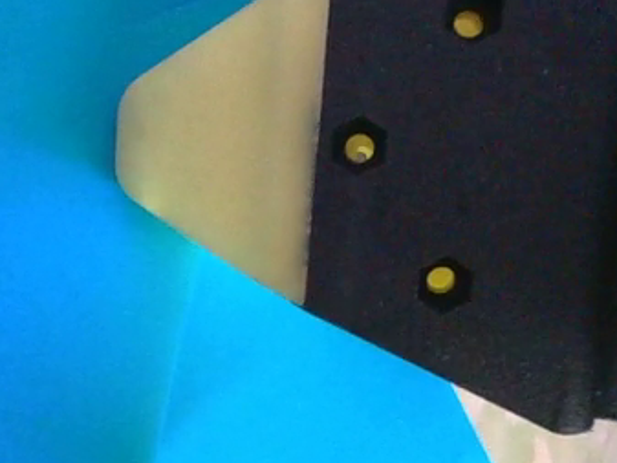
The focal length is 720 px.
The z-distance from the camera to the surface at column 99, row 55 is 103 millimetres.
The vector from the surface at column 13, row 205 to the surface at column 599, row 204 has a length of 72 millimetres.
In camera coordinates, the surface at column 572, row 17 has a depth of 74 millimetres.
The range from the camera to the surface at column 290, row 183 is 80 millimetres.
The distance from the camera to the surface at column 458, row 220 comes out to 77 millimetres.
